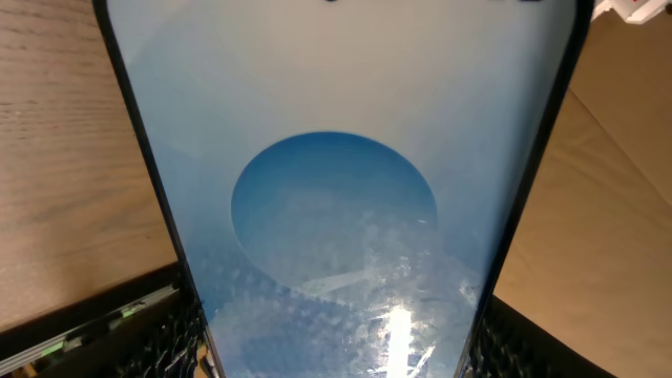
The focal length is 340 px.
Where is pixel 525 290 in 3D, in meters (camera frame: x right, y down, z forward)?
(0.470, 0.254, 0.853)

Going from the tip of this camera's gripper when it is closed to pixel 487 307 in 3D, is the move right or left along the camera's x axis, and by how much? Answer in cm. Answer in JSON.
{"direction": "right", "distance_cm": 3.7}

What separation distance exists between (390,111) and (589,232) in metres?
0.873

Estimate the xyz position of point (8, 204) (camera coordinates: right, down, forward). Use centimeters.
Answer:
(-13.8, 0.6, 14.1)

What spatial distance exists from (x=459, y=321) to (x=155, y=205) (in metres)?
0.202

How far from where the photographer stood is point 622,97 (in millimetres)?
665

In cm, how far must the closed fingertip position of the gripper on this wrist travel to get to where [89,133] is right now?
11.7

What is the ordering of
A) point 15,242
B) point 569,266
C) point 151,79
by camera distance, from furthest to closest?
1. point 569,266
2. point 15,242
3. point 151,79

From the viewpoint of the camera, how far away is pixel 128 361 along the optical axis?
6.3 cm

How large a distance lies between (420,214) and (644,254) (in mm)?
873

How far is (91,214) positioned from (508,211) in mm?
206

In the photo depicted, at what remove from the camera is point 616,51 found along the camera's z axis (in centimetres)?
65.7

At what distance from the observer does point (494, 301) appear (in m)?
0.084

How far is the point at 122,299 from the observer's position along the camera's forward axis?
0.323 metres

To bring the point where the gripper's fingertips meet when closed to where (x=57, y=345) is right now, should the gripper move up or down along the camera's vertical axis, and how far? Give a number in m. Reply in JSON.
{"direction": "down", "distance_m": 0.099}

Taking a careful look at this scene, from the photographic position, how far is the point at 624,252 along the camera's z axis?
0.707 m

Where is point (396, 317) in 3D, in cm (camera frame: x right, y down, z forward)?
(1.4, 3.2, 8.5)

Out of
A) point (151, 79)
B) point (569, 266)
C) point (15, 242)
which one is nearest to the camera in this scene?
point (151, 79)

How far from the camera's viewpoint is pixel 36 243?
179mm

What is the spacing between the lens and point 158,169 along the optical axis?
6.9 centimetres

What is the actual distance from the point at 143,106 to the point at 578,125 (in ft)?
2.833

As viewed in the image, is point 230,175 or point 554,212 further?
point 554,212

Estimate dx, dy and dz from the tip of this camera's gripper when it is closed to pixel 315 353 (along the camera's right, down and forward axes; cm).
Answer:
(-0.5, 1.1, -0.3)

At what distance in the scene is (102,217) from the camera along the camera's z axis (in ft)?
0.640

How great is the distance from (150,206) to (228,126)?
0.184 metres

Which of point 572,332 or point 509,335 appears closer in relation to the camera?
point 509,335

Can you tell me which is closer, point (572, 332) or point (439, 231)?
point (439, 231)
